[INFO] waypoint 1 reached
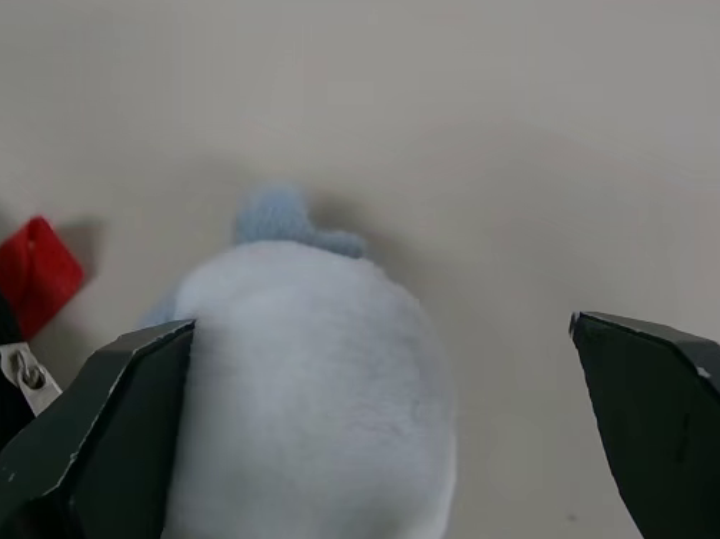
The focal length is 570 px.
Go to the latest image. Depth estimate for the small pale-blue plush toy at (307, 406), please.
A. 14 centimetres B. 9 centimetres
B
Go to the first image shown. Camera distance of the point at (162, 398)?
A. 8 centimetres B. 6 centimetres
A
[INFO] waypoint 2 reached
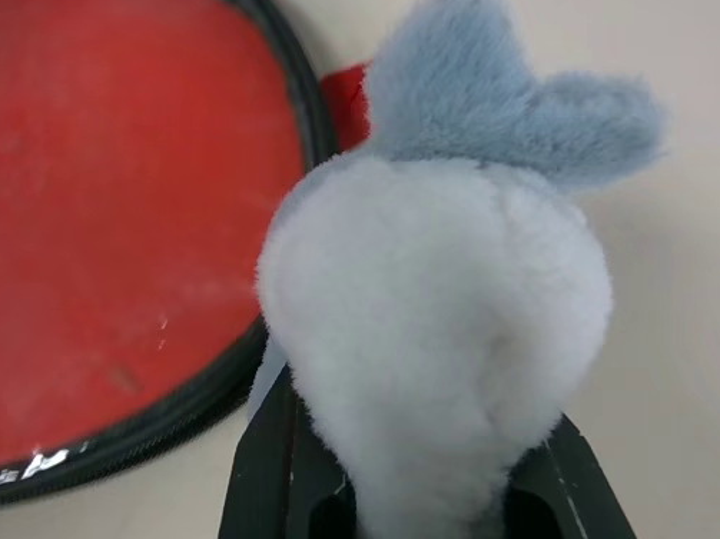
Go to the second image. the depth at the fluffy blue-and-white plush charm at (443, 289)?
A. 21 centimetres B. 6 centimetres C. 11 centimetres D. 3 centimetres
B
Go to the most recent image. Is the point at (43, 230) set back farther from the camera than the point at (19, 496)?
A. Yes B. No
A
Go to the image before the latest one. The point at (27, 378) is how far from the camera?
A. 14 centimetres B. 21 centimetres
A
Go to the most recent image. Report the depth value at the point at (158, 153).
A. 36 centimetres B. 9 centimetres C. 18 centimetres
C
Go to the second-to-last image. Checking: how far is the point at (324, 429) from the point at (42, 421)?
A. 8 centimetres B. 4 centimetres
B
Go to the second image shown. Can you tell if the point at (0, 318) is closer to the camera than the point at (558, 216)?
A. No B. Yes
A
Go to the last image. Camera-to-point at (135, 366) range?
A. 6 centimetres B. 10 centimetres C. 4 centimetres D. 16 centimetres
D
